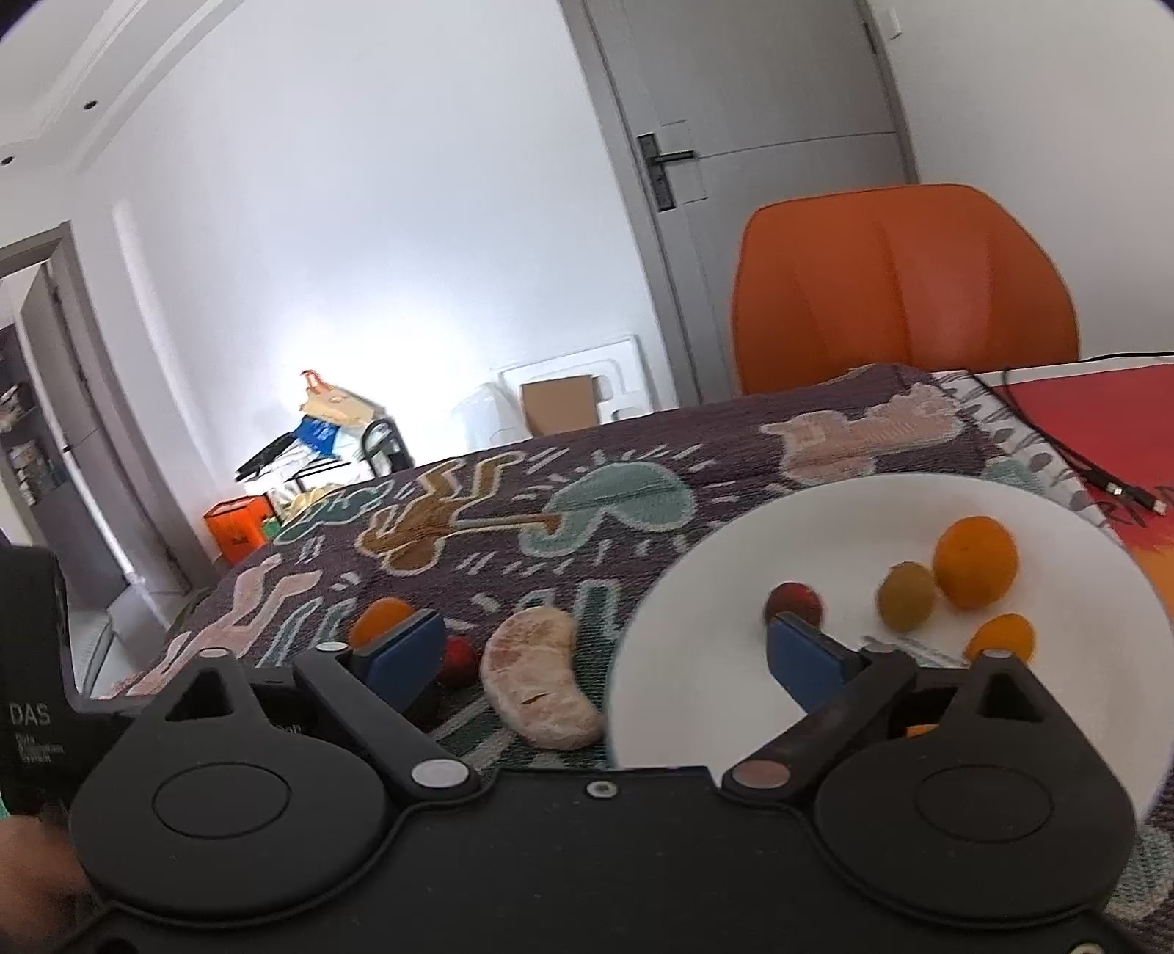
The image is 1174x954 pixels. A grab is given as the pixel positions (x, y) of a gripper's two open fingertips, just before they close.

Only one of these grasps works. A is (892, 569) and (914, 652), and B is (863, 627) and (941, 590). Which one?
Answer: A

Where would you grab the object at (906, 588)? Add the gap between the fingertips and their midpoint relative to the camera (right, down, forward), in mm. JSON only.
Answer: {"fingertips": [[880, 570], [932, 652]], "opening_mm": 53, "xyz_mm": [121, 49, 192]}

